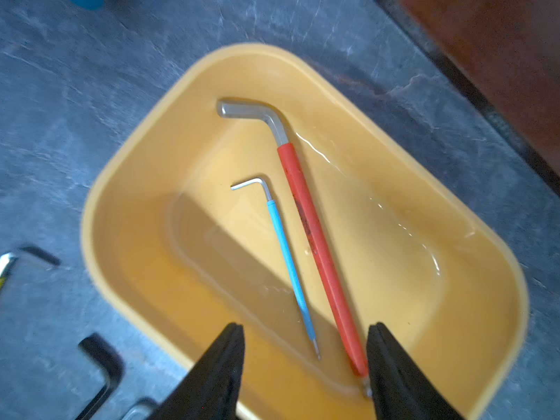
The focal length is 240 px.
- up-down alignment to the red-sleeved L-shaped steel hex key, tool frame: up: 2.8 in
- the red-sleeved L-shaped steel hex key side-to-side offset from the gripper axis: left: 1.9 in
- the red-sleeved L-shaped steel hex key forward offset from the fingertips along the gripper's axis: 4.2 in
